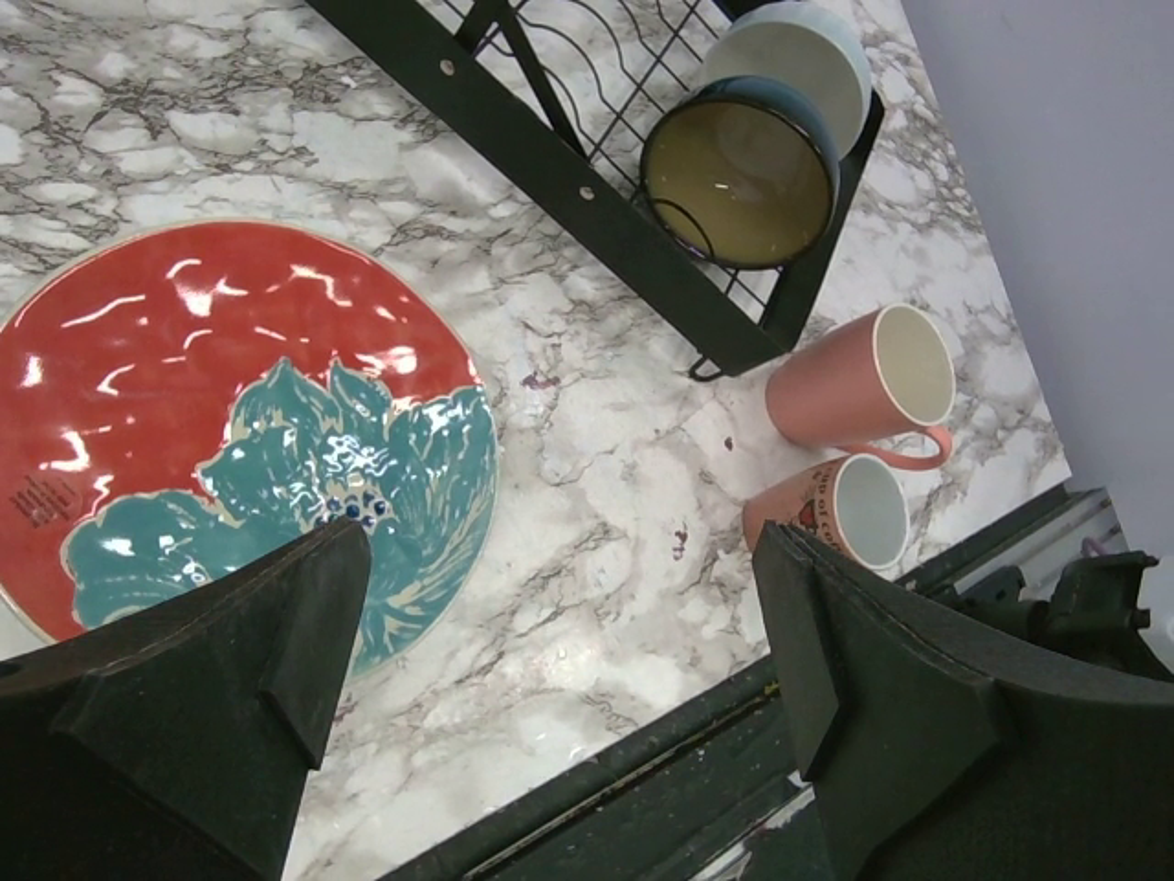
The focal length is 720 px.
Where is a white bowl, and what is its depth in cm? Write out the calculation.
Location: (797, 44)
Edge pixels: (731, 29), (869, 102)
Span in the image = √((869 − 731)² + (102 − 29)²) = 156 px
Physical span ≈ 10.1 cm
Distance = focal length × physical span ÷ span in the image = 720 × 10.1 ÷ 156 = 46.6 cm
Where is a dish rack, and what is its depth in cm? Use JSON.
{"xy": [597, 90], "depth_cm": 48.7}
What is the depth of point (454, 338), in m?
0.372
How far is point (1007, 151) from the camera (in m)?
0.744
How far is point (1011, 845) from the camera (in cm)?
6.4
